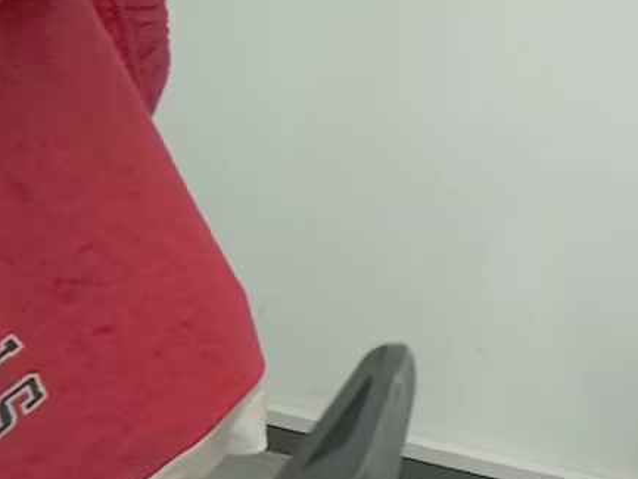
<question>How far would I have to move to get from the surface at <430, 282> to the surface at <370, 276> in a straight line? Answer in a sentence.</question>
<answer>I'd say 2.8 inches.</answer>
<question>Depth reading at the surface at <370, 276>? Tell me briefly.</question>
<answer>About 32.1 inches.</answer>
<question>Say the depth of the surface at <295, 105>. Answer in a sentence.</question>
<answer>It's roughly 31.5 inches from the lens.</answer>
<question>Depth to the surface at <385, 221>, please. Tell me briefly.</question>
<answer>Approximately 30.9 inches.</answer>
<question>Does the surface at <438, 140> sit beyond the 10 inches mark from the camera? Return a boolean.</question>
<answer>True</answer>
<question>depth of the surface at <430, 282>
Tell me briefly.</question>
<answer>30.6 inches.</answer>
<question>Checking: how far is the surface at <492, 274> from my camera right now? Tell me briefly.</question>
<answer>Around 29.0 inches.</answer>
